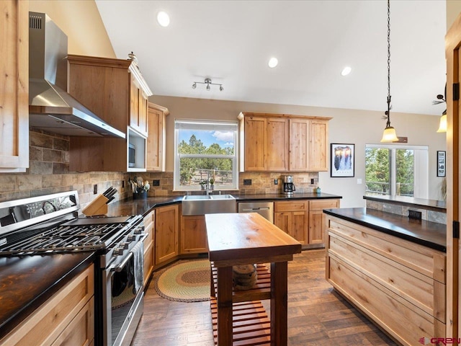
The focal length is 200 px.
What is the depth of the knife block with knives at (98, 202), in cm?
193.6
